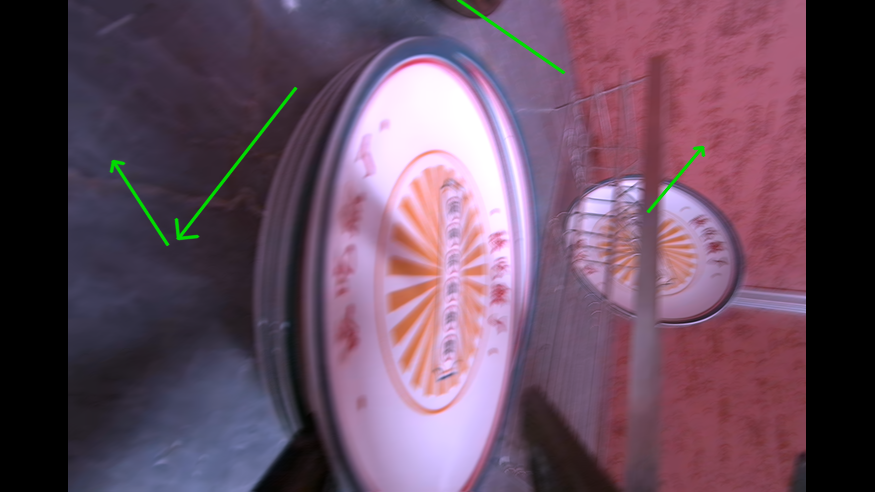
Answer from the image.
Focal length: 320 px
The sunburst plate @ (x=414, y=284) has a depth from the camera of 14.7 cm.
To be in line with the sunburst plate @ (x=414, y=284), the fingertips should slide 0.7 cm to the left.
